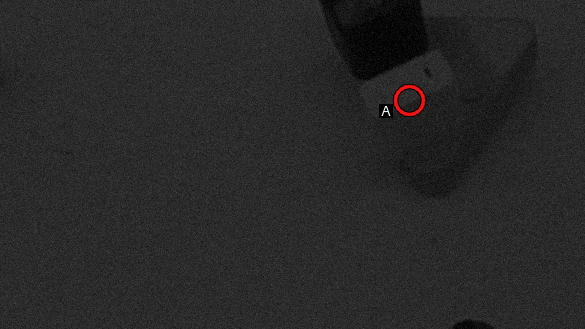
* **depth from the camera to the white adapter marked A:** 52.7cm
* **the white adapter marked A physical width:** 5.3cm
